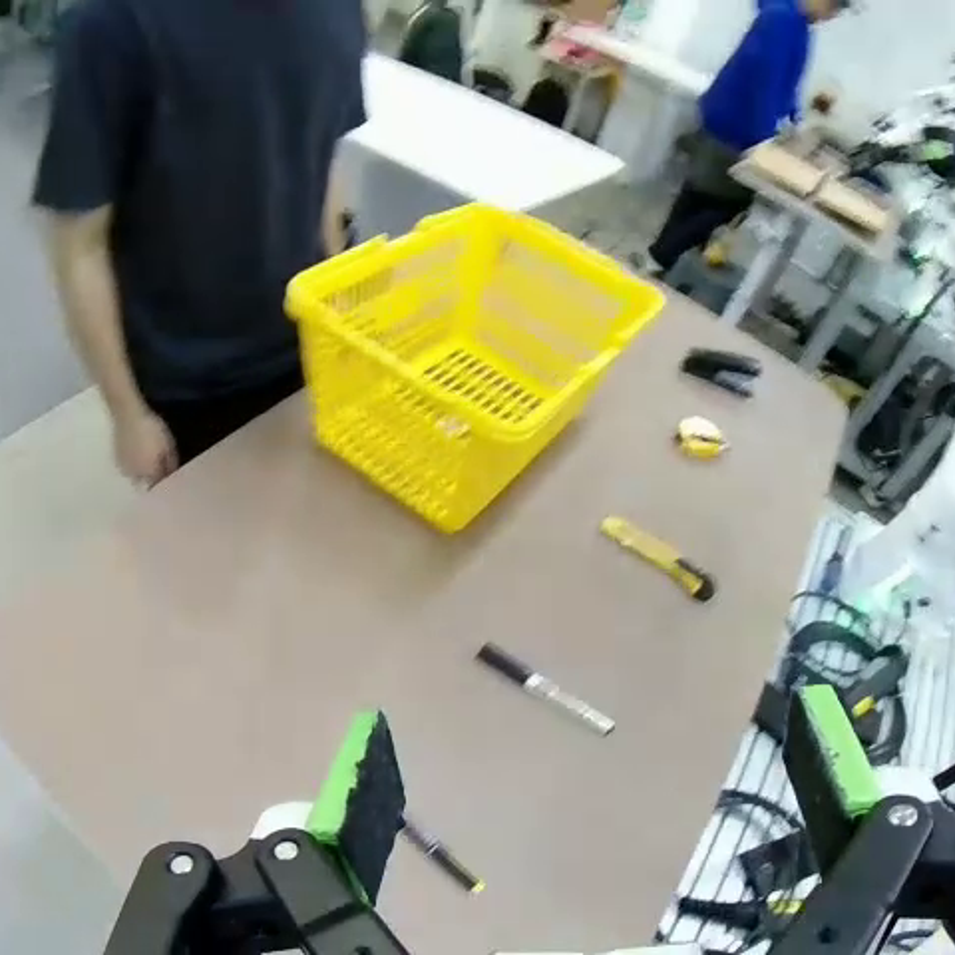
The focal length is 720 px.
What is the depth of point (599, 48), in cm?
356.8
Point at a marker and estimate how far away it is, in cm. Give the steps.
Position in the image: (496, 657)
Opposite edges: (480, 649), (609, 731)
Span in the image = sqrt((609 - 480)^2 + (731 - 649)^2) = 153 px
True span ≈ 13.7 cm
Depth = focal length * true span / span in the image = 720 * 13.7 / 153 = 64.5 cm
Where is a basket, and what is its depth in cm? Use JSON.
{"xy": [460, 337], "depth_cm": 90.7}
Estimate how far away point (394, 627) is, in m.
0.62
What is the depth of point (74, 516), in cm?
151.2
